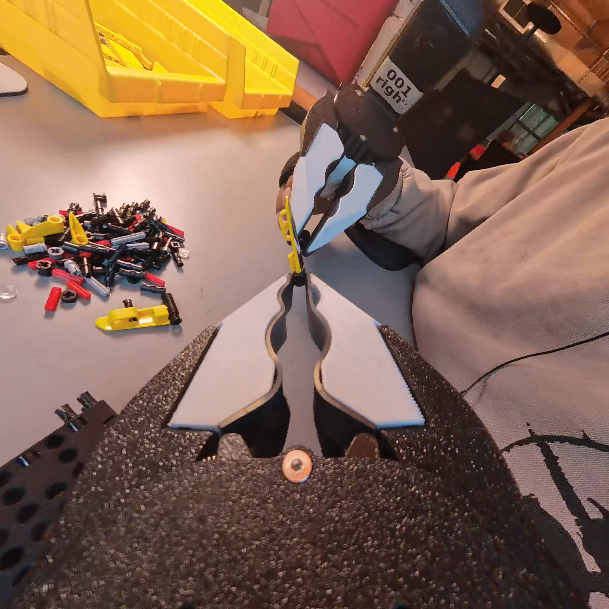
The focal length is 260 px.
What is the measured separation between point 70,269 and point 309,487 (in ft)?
0.644

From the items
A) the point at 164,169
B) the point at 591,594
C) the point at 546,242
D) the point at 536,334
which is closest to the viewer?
the point at 591,594

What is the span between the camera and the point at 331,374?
0.254 ft

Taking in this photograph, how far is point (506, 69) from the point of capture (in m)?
4.344

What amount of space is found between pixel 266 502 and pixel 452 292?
0.313 m

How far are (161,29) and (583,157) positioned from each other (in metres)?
0.553

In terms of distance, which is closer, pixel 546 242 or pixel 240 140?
pixel 546 242

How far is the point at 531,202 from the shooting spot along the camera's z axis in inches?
10.72

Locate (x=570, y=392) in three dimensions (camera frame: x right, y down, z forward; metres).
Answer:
(0.180, 0.060, 0.174)

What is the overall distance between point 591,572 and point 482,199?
36.8 centimetres

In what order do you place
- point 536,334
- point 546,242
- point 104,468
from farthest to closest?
point 546,242, point 536,334, point 104,468

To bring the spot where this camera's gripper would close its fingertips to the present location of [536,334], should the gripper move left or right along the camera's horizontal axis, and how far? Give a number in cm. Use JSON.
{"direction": "right", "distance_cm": 18.9}

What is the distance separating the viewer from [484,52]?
431.6cm

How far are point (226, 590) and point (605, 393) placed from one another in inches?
9.28

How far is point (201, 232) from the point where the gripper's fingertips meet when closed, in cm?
15.0

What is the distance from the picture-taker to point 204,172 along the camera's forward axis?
31.2cm

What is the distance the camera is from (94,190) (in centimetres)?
21.7

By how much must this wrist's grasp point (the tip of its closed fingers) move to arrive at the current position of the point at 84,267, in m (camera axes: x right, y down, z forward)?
(-0.142, -0.009, 0.013)

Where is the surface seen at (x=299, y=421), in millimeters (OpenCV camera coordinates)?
(-3, 83, 182)

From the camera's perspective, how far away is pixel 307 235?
0.614 ft

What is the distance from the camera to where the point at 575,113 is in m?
4.294

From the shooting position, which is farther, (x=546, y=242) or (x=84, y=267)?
(x=546, y=242)

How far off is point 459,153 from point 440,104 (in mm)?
328

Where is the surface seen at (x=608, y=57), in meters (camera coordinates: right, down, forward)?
(4.703, -3.816, 3.948)

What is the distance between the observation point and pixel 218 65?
373 millimetres

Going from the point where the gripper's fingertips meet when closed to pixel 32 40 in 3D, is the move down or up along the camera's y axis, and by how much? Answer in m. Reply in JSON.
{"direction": "up", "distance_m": 0.241}

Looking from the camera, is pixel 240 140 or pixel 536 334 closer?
pixel 536 334
